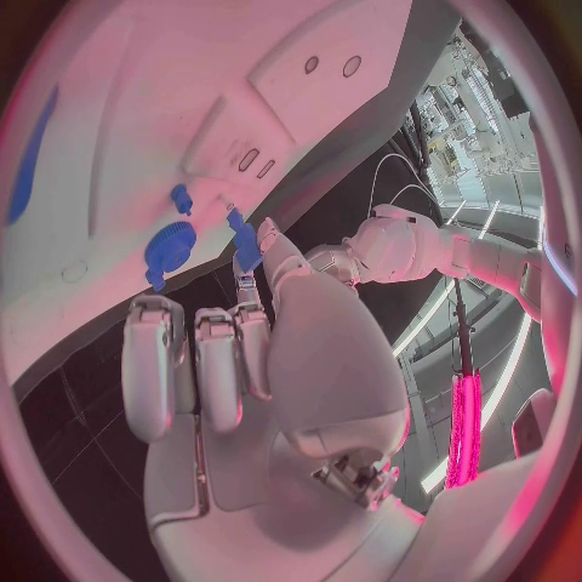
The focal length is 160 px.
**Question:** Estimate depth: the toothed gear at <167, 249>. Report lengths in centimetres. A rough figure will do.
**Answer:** That's 13 cm.

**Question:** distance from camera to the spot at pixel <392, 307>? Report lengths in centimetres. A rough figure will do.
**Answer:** Roughly 112 cm from the viewpoint.

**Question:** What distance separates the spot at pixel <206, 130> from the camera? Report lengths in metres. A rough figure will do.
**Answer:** Close to 0.08 m.

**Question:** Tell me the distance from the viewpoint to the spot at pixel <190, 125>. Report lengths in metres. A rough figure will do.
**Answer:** I'd say 0.07 m.

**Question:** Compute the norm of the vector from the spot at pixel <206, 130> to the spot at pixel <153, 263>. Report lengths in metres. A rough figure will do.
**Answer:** About 0.12 m apart.

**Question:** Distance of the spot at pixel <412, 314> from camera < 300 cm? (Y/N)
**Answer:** Y

